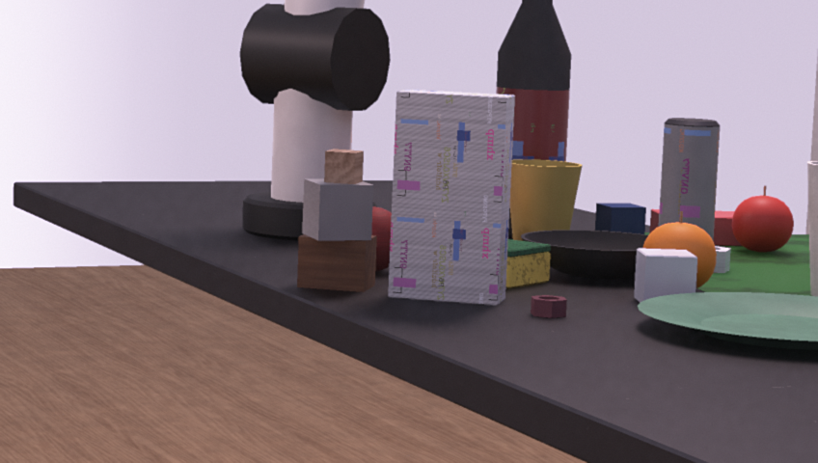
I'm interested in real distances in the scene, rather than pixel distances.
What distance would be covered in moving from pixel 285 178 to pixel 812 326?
0.632 meters

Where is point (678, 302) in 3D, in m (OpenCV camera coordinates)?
(0.212, 0.056, 1.628)

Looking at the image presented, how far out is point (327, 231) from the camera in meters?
1.682

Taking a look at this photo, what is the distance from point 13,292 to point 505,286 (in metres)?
4.183

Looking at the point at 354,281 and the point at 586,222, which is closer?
the point at 354,281

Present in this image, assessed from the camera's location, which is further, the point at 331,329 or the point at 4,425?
the point at 4,425

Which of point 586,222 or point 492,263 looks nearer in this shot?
point 492,263

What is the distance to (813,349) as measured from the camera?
59.28 inches

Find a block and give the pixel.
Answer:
(338,210)

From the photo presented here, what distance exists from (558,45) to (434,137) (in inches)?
19.30

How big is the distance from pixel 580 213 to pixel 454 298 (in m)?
0.716

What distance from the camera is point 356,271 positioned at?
66.68 inches

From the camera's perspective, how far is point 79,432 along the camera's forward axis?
13.319 feet

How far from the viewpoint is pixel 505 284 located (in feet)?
5.525

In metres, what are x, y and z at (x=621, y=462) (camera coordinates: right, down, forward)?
(0.124, 0.135, 1.209)

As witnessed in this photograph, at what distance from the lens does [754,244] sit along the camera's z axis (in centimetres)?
204.7

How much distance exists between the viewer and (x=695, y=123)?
6.398 feet

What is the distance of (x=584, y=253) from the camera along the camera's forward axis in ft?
5.876
